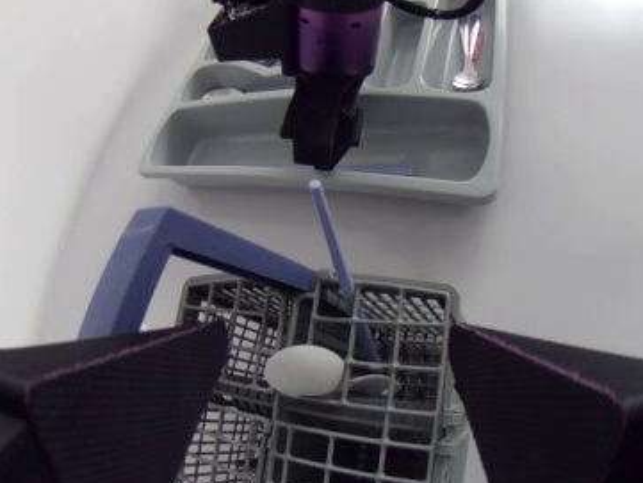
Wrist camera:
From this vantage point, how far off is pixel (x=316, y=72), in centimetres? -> 22.6 cm, roughly.
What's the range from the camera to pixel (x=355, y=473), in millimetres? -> Close to 138 mm.
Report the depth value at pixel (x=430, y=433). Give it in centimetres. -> 13.7 cm.
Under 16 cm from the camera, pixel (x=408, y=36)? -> No
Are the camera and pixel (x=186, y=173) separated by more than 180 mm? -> Yes
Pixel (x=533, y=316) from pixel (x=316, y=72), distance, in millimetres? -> I'd say 208 mm.
